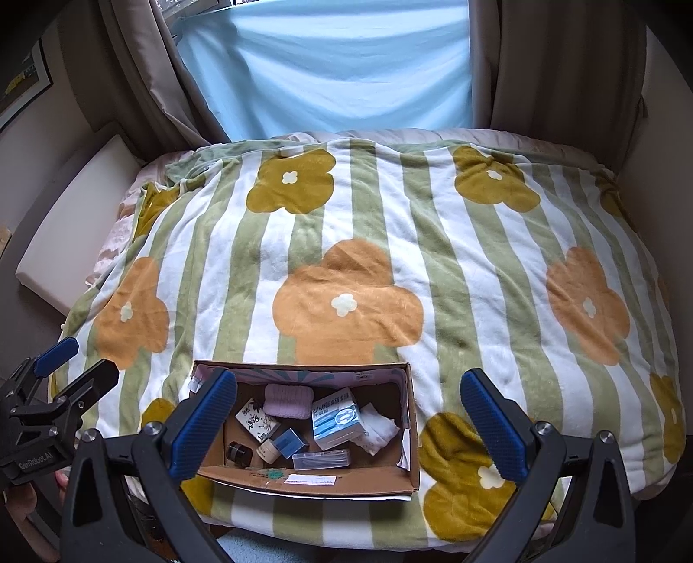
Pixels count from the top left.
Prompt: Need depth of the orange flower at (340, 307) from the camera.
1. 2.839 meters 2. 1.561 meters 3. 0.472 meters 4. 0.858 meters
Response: 3. 0.472 meters

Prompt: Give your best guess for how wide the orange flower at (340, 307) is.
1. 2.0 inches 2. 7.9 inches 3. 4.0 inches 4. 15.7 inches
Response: 2. 7.9 inches

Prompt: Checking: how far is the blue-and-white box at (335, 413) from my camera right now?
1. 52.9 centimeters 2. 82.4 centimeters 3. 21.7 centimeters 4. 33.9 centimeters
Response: 4. 33.9 centimeters

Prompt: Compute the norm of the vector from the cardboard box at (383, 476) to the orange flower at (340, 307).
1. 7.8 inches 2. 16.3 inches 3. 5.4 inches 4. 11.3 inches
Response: 4. 11.3 inches

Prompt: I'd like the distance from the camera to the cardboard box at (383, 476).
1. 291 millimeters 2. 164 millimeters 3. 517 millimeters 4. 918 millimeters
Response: 1. 291 millimeters

